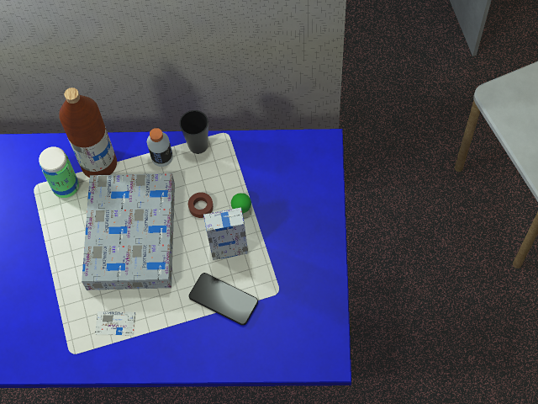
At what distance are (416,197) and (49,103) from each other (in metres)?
1.227

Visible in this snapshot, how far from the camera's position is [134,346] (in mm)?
2177

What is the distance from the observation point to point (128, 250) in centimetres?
221.8

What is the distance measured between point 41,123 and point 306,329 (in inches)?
44.34

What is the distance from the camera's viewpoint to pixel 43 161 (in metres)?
2.225

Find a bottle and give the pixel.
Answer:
[160,147]

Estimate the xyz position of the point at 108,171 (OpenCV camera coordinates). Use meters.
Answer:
(-0.381, -0.073, 2.349)

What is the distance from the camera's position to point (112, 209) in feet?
7.431

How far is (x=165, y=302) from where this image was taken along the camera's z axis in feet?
7.277

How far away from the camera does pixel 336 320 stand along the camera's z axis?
7.176ft

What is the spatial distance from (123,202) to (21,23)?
1.776 feet

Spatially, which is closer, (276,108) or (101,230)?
(101,230)

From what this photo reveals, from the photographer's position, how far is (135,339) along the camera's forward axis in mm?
2184

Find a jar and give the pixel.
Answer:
(59, 172)

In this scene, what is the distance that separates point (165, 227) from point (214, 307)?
21.4 centimetres

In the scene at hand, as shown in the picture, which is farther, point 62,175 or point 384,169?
point 384,169

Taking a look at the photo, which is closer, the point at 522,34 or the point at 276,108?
the point at 276,108

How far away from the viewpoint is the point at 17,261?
2276 millimetres

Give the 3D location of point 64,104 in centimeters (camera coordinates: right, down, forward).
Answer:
(-44.3, -21.0, 213.9)
